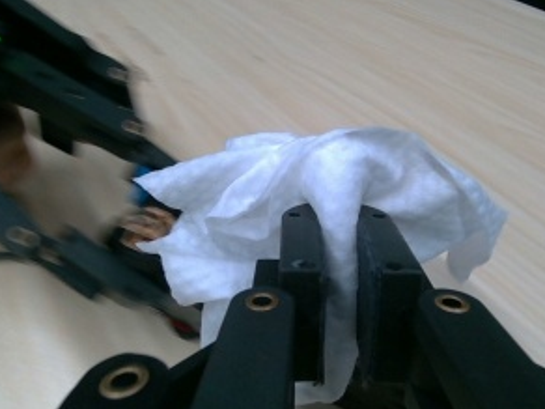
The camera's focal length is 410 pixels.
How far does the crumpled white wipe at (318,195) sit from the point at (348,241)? 1.3 cm.
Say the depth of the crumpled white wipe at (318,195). 9.5 cm.
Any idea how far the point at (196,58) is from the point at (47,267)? 22.3 cm.
